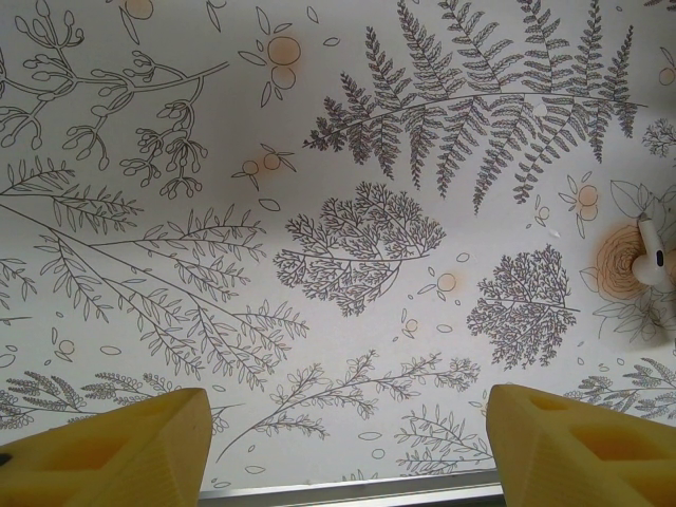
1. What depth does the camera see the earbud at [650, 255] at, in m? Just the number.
0.202
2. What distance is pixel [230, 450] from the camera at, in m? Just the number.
0.188
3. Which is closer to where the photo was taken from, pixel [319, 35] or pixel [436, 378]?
pixel [319, 35]
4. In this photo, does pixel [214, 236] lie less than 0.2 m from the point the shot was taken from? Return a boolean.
true
